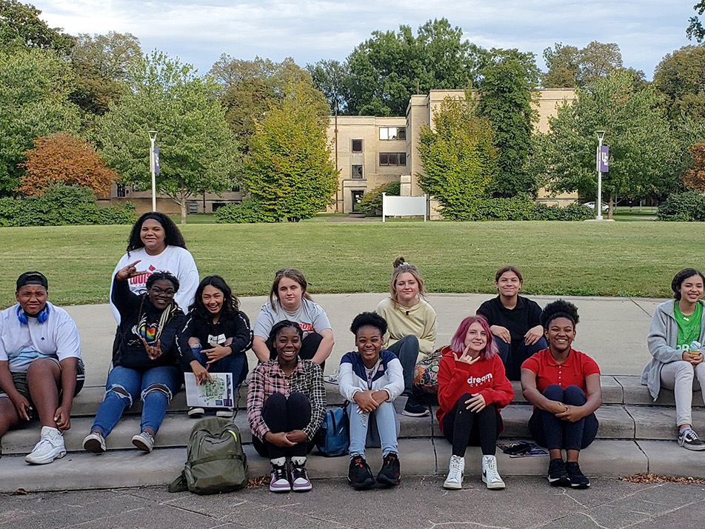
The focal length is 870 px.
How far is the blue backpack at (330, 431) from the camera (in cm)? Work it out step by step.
Opposite edges: (332, 407), (332, 457)
True size: about 31.2 cm
Size in the image = 457 - 407 = 50 px
Distance from the camera = focal length * true size / size in the image = 870 * 31.2 / 50 = 542.9 cm
